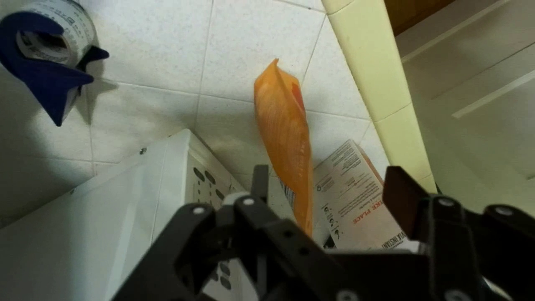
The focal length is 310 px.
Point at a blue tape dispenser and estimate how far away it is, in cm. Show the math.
Location: (50, 71)
Endpoints: (21, 80), (89, 18)
Apparent size = √((89 − 21)² + (80 − 18)²) = 92 px
Actual size ≈ 7.4 cm
Distance = focal length × actual size ÷ apparent size = 310 × 7.4 ÷ 92 = 24.9 cm
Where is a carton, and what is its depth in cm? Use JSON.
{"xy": [355, 201], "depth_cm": 35.3}
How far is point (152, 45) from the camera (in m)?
0.289
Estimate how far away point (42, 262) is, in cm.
27.7
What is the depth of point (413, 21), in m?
1.243
